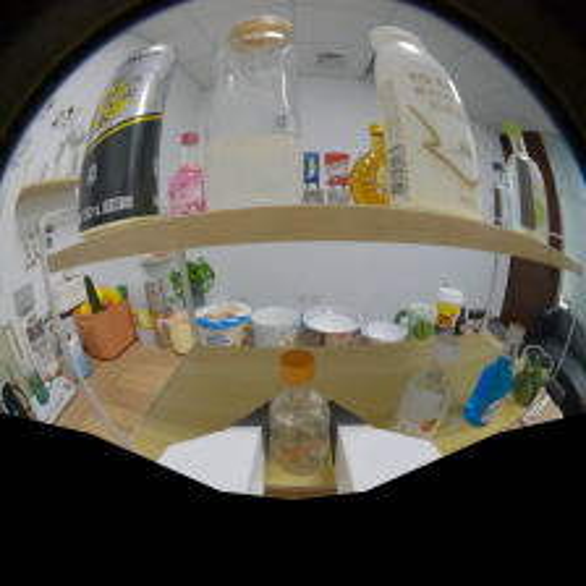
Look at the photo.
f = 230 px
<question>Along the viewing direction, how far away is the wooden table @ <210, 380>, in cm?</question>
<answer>Estimated at 23.4 cm.</answer>
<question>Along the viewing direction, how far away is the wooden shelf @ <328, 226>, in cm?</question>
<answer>Estimated at 6.4 cm.</answer>
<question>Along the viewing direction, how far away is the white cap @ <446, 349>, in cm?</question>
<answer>Estimated at 11.1 cm.</answer>
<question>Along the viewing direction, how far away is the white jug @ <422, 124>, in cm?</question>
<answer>Estimated at 6.5 cm.</answer>
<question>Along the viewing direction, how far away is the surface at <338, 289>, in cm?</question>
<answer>Estimated at 197.0 cm.</answer>
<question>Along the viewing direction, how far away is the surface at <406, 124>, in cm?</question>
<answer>Estimated at 7.1 cm.</answer>
